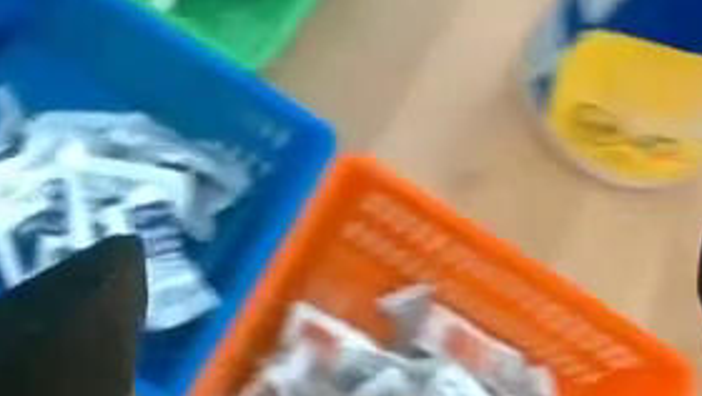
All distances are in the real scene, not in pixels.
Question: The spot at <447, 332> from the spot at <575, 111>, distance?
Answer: I get 11.2 centimeters.

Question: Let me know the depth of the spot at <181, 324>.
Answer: Roughly 27.5 centimeters.

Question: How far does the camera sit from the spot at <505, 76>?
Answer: 39.5 centimeters from the camera.

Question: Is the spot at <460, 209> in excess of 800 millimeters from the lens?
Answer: no

